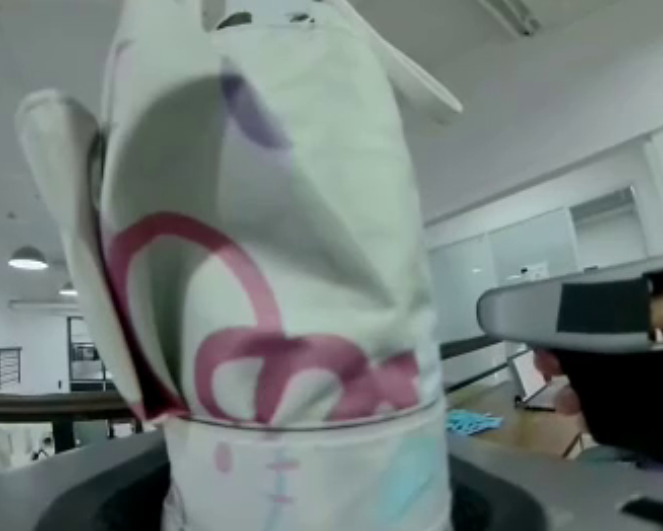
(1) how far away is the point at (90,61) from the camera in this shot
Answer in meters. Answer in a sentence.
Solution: The z-distance from the camera to the point at (90,61) is 1.993 m.
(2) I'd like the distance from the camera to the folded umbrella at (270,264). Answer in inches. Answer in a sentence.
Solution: In camera coordinates, the folded umbrella at (270,264) has a depth of 2.2 in.
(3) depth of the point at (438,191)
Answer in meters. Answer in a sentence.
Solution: The estimated depth of the point at (438,191) from the camera is 3.371 m.
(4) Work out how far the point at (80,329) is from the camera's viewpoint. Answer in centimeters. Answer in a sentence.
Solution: Relative to the camera, the point at (80,329) sits at a depth of 552.5 cm.
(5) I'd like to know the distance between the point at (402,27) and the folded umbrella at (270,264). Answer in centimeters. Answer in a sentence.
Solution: A string stretched from the point at (402,27) to the folded umbrella at (270,264) would measure 346.5 cm.
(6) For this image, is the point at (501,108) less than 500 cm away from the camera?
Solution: Yes.
